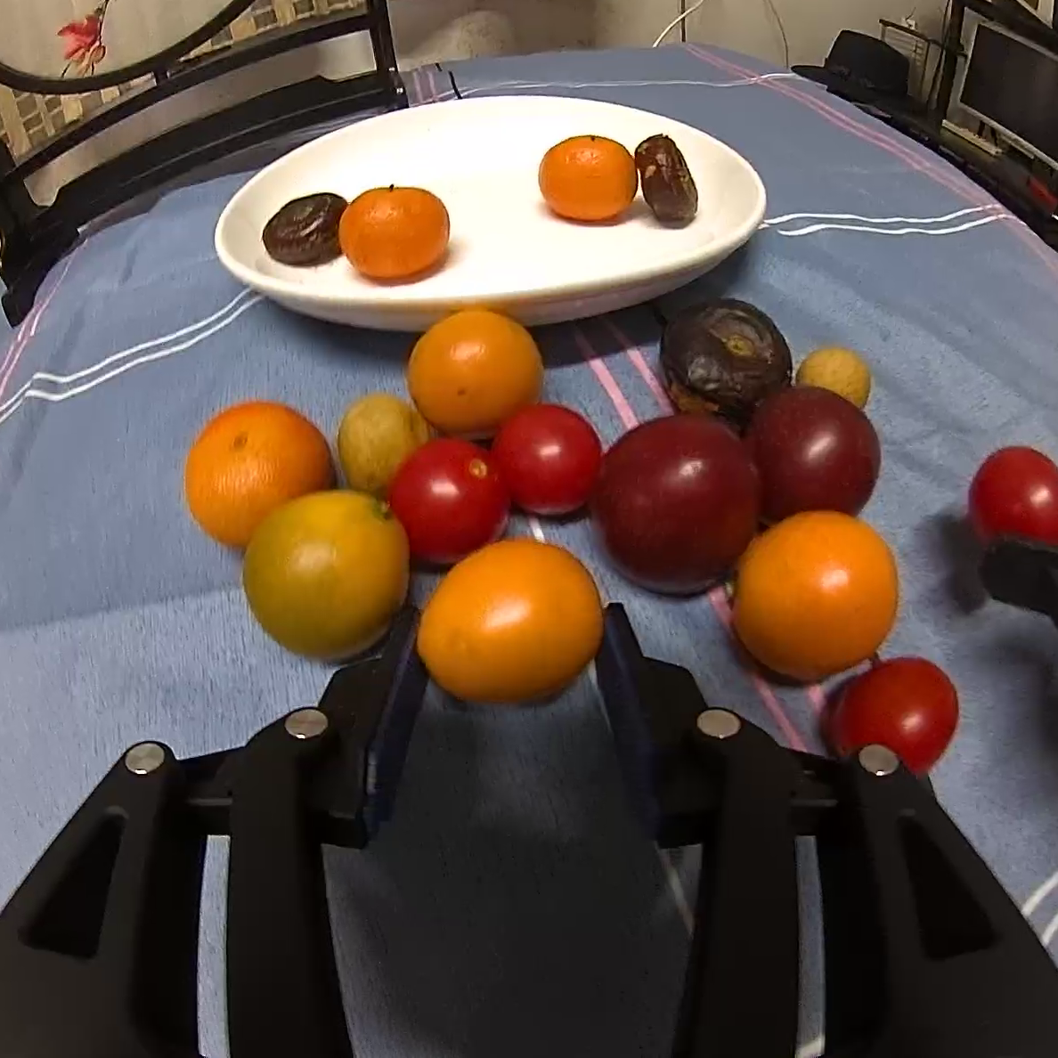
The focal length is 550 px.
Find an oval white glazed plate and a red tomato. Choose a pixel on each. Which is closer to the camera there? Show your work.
Oval white glazed plate: pixel (516, 259), depth: about 21.1 cm
Red tomato: pixel (545, 449), depth: about 13.2 cm
Depths: 13.2 < 21.1
Closer: red tomato
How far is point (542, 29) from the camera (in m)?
0.808
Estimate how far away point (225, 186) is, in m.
0.332
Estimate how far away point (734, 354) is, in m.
0.150
